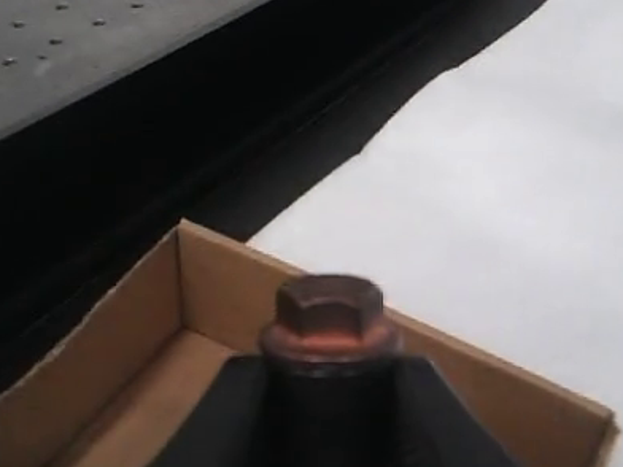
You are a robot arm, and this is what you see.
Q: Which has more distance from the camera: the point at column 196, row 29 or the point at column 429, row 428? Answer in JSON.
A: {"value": "point at column 196, row 29"}
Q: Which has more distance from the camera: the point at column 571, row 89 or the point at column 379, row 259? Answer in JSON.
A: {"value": "point at column 571, row 89"}
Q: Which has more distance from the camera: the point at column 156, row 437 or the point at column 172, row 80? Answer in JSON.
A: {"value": "point at column 172, row 80"}
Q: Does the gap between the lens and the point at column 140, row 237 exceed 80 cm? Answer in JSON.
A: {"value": false}
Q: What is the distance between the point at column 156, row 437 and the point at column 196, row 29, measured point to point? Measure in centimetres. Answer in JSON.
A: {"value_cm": 19.1}
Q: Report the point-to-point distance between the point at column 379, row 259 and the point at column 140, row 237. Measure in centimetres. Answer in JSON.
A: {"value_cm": 10.5}
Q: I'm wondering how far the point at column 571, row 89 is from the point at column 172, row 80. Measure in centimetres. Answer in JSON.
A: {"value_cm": 22.5}
